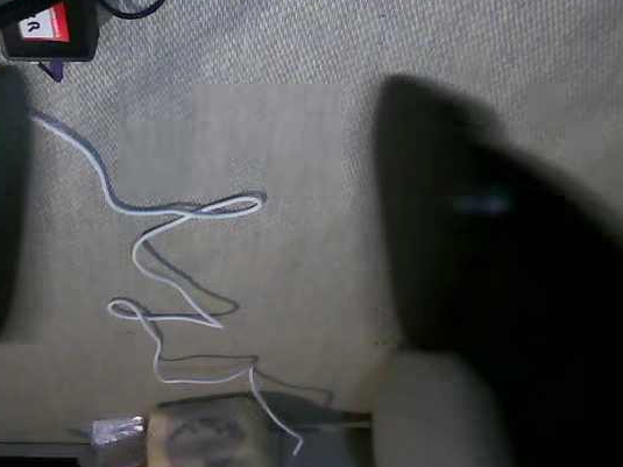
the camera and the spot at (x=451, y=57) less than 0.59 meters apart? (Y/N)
N
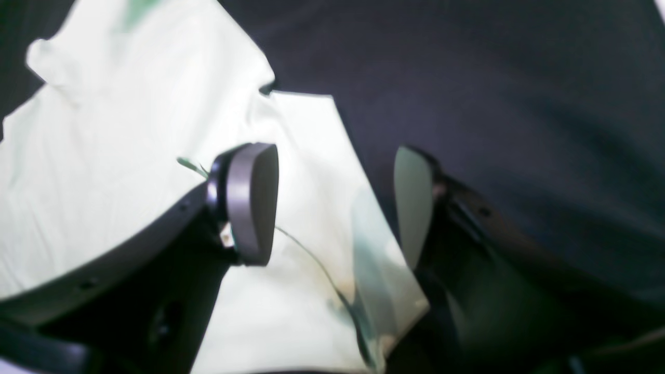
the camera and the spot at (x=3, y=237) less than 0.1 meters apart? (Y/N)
N
